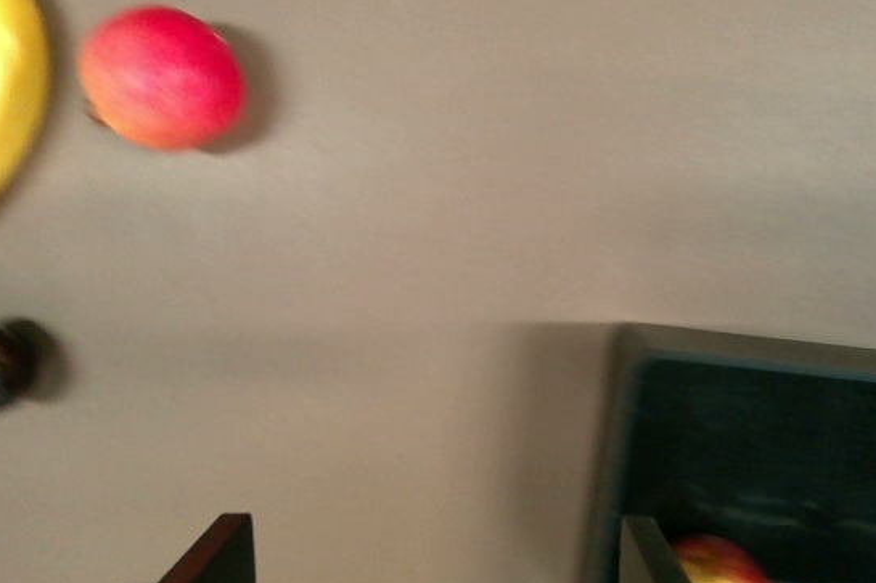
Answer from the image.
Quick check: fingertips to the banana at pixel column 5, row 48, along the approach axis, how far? 20.4 cm more.
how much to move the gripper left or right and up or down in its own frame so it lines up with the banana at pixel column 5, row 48 It's 25.7 cm to the left and 19.5 cm up.
